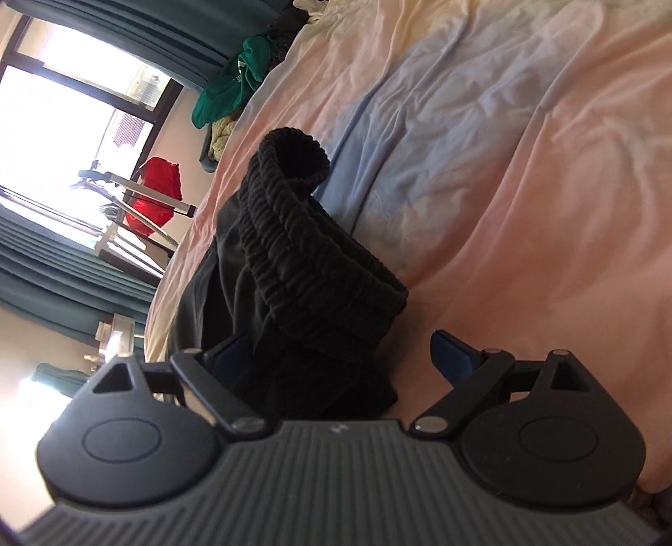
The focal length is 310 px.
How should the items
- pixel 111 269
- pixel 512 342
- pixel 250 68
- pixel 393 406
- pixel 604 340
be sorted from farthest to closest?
pixel 111 269, pixel 250 68, pixel 393 406, pixel 512 342, pixel 604 340

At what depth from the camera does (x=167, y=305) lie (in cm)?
66.0

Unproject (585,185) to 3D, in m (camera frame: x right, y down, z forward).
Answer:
(0.142, -0.044, 0.138)

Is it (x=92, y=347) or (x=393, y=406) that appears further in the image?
(x=92, y=347)

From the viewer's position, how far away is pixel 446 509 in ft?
0.120

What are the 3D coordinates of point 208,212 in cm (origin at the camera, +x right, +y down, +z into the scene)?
(-29.7, -10.9, 64.7)

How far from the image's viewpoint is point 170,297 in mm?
664

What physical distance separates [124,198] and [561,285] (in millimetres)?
1638

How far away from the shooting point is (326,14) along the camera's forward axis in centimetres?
56.5

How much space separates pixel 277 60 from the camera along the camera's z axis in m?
1.142

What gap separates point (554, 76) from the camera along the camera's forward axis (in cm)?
16.3

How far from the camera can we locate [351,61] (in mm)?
430

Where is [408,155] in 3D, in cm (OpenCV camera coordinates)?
(5.8, -9.2, 25.8)

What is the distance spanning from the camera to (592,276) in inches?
4.92

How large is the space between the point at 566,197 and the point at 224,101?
1.572m

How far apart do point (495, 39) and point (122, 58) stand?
200.1cm

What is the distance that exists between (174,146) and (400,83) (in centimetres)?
175.7

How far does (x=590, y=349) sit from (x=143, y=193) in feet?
4.609

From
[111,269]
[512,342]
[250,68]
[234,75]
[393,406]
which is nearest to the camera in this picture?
[512,342]

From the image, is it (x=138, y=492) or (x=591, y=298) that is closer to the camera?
(x=138, y=492)

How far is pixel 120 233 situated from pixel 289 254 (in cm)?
140.6

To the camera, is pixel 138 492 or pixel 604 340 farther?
pixel 604 340

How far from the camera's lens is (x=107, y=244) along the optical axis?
3.302ft
